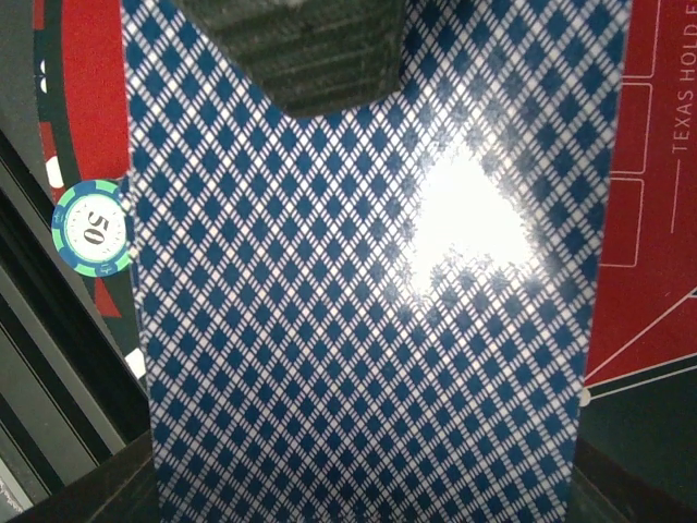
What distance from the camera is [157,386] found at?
6.0cm

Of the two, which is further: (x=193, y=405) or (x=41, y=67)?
(x=41, y=67)

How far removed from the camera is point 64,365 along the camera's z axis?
19.8 centimetres

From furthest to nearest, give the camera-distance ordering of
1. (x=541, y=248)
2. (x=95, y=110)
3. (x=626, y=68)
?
1. (x=95, y=110)
2. (x=626, y=68)
3. (x=541, y=248)

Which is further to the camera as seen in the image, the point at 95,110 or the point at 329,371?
the point at 95,110

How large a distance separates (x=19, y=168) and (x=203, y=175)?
196mm

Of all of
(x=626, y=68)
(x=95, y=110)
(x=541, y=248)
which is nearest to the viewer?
(x=541, y=248)

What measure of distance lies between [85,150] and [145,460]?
0.572 ft

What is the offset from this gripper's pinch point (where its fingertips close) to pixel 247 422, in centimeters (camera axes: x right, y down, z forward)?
(-1.7, -1.0, -3.4)

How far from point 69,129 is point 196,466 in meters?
0.19

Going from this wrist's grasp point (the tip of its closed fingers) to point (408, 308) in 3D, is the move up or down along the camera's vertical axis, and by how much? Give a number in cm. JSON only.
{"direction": "up", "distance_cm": 2.7}

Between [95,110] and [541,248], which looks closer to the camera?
[541,248]

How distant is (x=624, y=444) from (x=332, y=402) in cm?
17.2

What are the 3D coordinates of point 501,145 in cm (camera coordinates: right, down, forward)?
(2.0, -1.5, 5.4)

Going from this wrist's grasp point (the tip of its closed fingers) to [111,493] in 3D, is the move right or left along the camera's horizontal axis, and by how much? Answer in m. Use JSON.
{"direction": "left", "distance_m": 0.033}

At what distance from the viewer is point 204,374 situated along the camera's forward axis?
2.36 inches

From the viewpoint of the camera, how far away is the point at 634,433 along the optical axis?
0.569 ft

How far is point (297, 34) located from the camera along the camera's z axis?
37 millimetres

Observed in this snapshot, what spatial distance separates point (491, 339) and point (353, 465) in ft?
0.09

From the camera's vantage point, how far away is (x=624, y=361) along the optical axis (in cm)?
17.2

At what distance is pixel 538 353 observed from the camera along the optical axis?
57mm

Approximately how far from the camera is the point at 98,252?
174mm

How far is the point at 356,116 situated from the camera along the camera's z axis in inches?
2.16

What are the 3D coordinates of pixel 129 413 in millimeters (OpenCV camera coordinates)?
(-102, 72, 201)

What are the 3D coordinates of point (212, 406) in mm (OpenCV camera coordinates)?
(-19, 21, 61)

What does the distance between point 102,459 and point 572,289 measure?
223mm

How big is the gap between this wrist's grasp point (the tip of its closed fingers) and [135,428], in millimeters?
154
